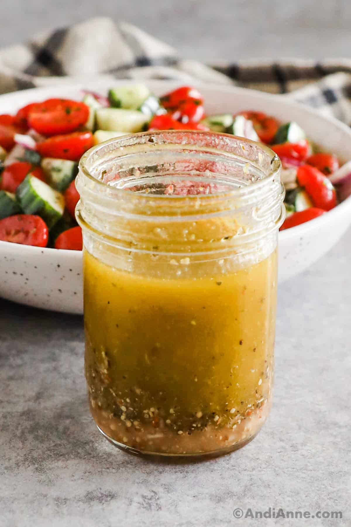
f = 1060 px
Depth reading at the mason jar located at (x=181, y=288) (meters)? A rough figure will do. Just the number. 0.35
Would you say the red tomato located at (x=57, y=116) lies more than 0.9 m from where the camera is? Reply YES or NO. NO
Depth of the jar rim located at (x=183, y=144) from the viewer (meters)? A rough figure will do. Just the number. 0.39
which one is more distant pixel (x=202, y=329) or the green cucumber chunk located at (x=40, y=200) green cucumber chunk located at (x=40, y=200)
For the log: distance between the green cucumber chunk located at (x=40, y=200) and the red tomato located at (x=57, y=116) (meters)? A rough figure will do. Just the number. 0.07
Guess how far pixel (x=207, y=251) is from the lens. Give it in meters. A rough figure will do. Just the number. 0.35
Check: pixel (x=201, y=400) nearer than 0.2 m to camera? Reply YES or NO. NO
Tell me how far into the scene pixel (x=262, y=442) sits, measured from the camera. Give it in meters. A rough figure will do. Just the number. 0.40
